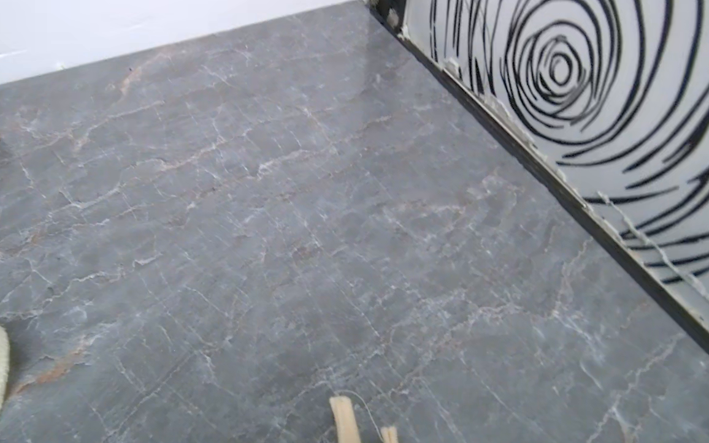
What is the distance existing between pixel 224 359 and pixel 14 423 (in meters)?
0.096

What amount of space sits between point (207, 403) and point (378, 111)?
0.725ft

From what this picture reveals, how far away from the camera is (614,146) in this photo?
0.981 ft

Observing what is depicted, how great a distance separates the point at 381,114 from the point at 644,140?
161 mm

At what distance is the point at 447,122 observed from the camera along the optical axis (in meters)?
0.307

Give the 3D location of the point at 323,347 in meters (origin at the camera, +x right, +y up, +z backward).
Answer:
(-0.016, -0.057, -0.195)

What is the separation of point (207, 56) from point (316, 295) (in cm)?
25.1

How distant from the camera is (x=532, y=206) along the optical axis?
261 mm

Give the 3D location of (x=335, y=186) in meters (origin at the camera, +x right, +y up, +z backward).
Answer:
(-0.014, 0.020, -0.263)

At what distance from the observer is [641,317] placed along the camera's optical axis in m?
0.219

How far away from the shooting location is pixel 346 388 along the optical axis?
0.184 m

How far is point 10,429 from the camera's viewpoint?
0.519 ft

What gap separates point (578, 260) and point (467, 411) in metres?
0.106

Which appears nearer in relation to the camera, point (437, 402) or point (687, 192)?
point (437, 402)

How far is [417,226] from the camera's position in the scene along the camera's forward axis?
0.247m

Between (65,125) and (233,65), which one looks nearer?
(65,125)

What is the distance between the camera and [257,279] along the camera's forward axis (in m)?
0.216

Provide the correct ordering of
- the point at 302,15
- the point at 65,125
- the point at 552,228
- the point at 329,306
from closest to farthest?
1. the point at 329,306
2. the point at 552,228
3. the point at 65,125
4. the point at 302,15

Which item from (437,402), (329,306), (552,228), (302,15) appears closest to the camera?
(437,402)

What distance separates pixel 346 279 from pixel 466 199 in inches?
3.61

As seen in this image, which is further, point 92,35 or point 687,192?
point 92,35

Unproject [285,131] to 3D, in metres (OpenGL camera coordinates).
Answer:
(-0.051, 0.060, -0.295)

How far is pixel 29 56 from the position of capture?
13.89 inches
